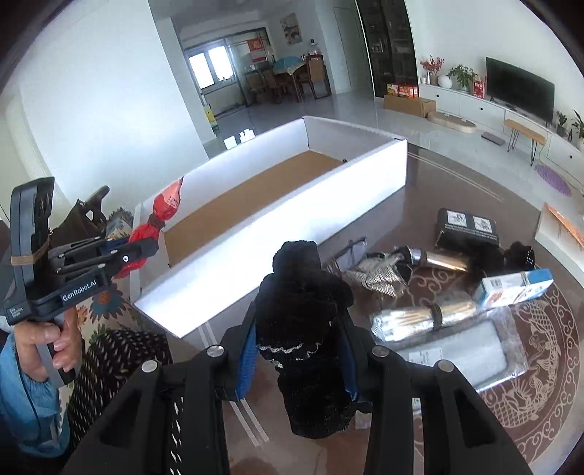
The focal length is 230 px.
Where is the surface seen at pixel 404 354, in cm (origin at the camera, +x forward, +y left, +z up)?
(19.9, -11.5, -10.8)

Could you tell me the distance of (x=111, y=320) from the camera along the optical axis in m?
0.469

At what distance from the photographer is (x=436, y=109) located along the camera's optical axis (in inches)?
79.40

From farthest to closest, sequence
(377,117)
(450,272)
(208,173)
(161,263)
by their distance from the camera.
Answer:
(377,117) → (208,173) → (161,263) → (450,272)

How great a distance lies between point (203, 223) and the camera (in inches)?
18.00

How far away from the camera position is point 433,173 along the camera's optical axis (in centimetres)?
41.4

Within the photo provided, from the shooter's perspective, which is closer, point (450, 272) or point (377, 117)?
point (450, 272)

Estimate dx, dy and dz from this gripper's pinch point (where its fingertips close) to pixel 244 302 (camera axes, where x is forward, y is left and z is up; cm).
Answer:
(17.9, 7.5, -3.7)

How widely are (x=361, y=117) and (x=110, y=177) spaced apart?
9.302ft

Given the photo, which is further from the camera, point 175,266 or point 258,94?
point 258,94

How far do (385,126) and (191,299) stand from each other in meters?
2.521

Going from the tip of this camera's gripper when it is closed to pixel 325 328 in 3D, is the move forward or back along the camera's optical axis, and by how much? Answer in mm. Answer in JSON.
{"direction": "back", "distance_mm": 32}

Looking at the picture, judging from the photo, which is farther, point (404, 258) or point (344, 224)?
point (344, 224)

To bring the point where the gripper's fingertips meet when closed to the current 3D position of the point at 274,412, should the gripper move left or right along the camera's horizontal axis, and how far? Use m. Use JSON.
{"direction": "left", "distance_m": 0.024}

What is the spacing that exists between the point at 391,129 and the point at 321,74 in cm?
259.6

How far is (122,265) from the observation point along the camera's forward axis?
13.9cm

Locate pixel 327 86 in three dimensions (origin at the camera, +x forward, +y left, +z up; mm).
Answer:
(3595, -630, 3291)

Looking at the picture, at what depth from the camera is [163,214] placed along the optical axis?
193 mm

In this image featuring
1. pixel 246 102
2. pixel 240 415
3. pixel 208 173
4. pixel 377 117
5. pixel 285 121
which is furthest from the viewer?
pixel 246 102

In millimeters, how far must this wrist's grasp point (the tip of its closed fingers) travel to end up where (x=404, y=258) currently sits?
144

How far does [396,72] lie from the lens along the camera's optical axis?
2.175m

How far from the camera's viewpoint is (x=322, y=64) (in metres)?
3.158

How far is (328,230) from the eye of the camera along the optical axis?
34.4cm

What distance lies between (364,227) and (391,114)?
2775 mm

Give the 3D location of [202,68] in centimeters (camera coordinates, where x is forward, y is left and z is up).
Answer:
(360.8, 217.8, 428.1)

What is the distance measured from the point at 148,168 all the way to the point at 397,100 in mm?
2944

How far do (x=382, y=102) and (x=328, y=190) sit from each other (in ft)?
10.898
